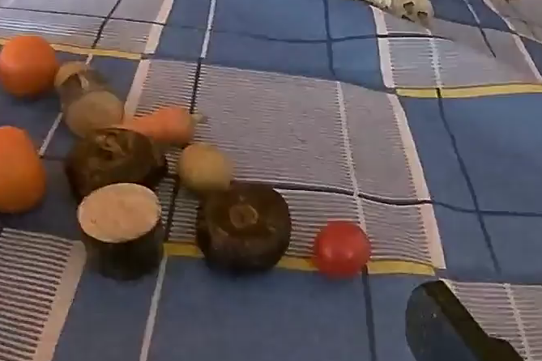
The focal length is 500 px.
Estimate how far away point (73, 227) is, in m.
0.223
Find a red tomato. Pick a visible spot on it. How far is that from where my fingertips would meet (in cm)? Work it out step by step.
Where the fingertips would meet: at (203, 273), depth ≈ 12.9 cm
Red tomato: at (341, 248), depth ≈ 20.5 cm
Forward = object depth − fingertip depth = 20.5 − 12.9 = 7.6 cm
Right of the fingertips ≈ 6.0 cm
Down from the fingertips ≈ 1.2 cm
Total distance = √(forward² + right² + down²) = √(7.6² + 6.0² + 1.2²) = 9.8 cm
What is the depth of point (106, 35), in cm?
35.3
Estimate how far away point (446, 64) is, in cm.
32.3
